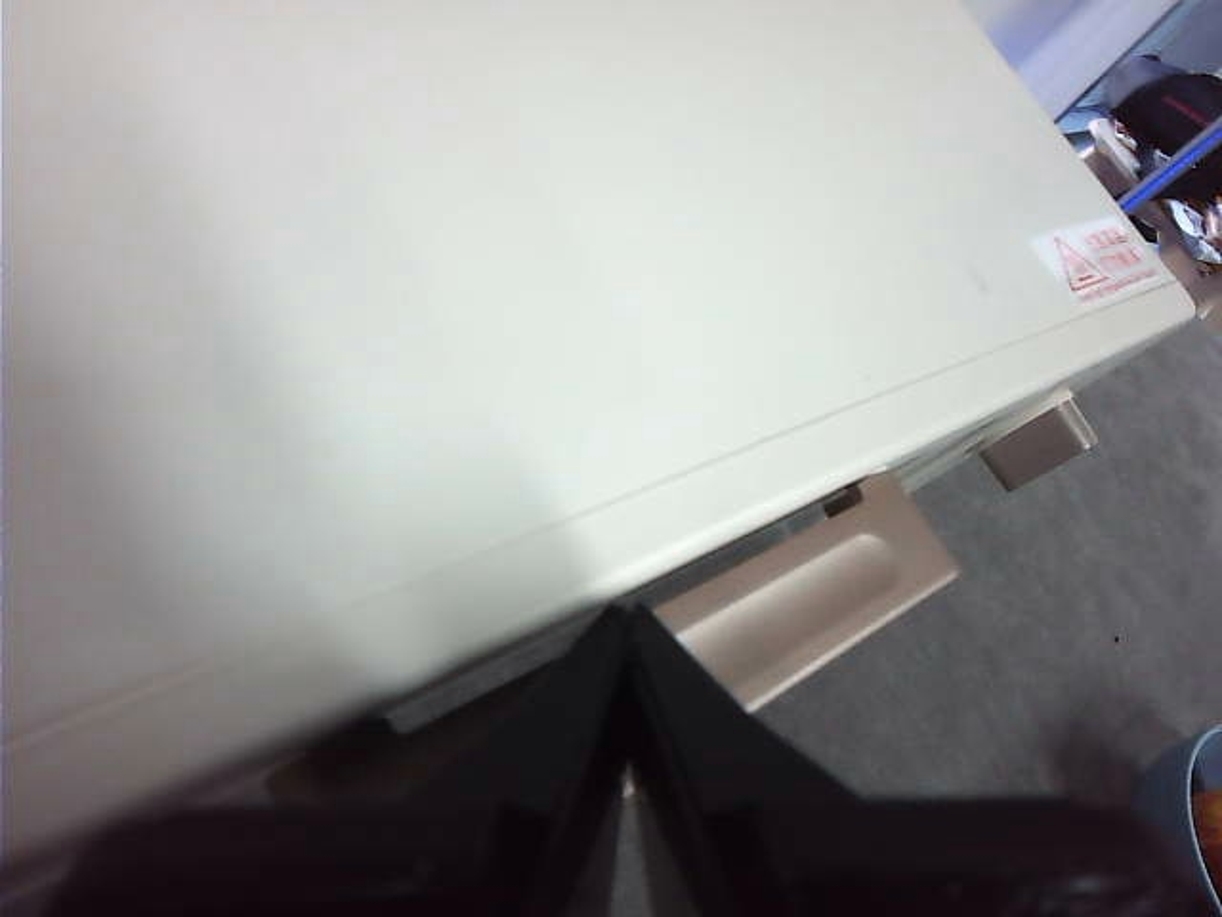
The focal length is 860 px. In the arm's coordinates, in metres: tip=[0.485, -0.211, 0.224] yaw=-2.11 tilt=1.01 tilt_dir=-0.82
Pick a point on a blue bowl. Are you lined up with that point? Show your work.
Blue bowl: at (1165, 791)
Spot straight below the gripper: (617, 680)
Gap right in the image ~ 0.340 m
Gap up in the image ~ 0.049 m, ignoring height (the point only appears below the landing spot because of the viewpoint)
Image right, in the arm's axes = (cos(yaw), sin(yaw)) = (cos(-2.11), sin(-2.11)) = (-0.513, -0.858)
Image up, in the arm's axes = (-sin(yaw), cos(yaw)) = (0.858, -0.513)
Move = gap right * image right + gap up * image up = 0.340 * (-0.513, -0.858) + 0.049 * (0.858, -0.513) = (-0.132, -0.317) m
New position = tip + move = (0.485, -0.211) + (-0.132, -0.317) = (0.353, -0.528) m
Length of the move = sqrt((-0.132)**2 + (-0.317)**2) = 0.343 m
Lined up (within 0.02 m)? 0.343 >= 0.02, so no
